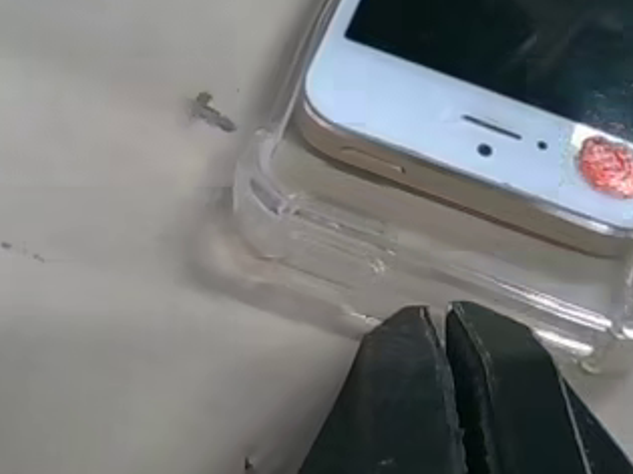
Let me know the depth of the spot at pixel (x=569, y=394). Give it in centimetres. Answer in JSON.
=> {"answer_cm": 7.7}
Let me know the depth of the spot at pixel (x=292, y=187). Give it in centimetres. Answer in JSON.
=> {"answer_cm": 10.9}
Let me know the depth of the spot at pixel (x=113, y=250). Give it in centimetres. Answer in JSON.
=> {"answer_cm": 9.9}
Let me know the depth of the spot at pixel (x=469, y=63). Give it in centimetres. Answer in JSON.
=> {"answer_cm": 11.7}
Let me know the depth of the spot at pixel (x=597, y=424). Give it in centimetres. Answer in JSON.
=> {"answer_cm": 7.2}
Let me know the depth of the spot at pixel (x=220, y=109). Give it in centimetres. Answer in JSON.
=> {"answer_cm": 11.5}
